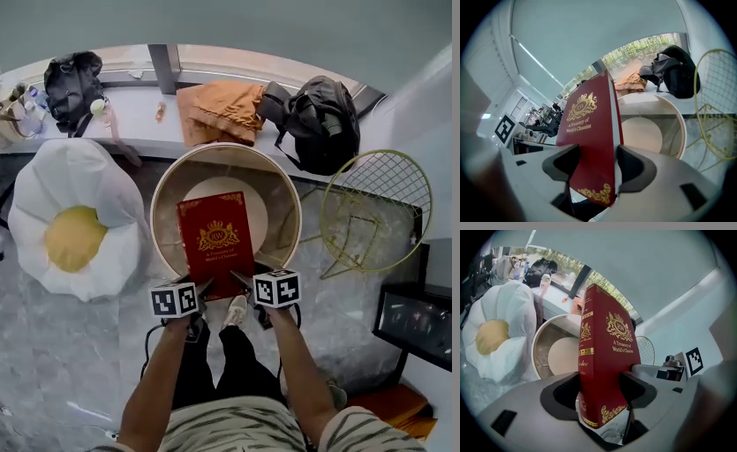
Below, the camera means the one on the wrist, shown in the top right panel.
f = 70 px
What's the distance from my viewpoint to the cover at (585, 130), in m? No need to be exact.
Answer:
0.10 m
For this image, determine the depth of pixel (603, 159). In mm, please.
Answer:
72 mm
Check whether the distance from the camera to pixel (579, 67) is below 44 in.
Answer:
yes
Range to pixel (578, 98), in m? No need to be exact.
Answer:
0.13 m
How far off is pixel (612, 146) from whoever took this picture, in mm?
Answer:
73 mm
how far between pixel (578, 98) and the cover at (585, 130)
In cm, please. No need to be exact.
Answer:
7 cm
